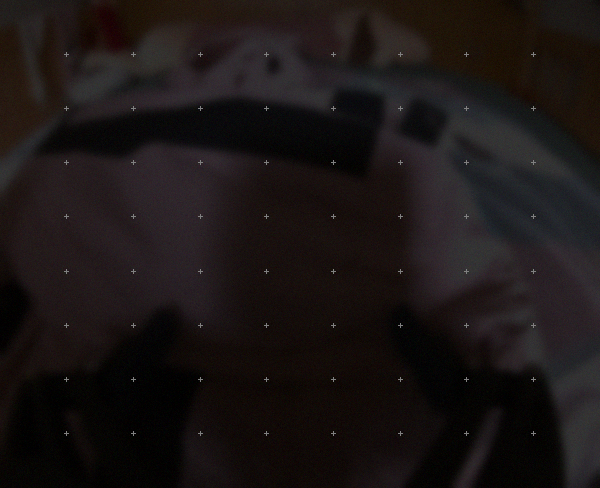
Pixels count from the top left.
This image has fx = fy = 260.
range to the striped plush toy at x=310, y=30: 61.4 centimeters
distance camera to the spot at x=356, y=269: 11.4 centimeters
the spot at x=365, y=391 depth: 9.5 centimeters
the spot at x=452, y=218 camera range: 12.4 centimeters
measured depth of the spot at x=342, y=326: 10.9 centimeters
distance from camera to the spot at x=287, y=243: 11.0 centimeters
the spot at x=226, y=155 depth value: 12.0 centimeters
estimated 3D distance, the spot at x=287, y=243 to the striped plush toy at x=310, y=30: 83.8 centimeters
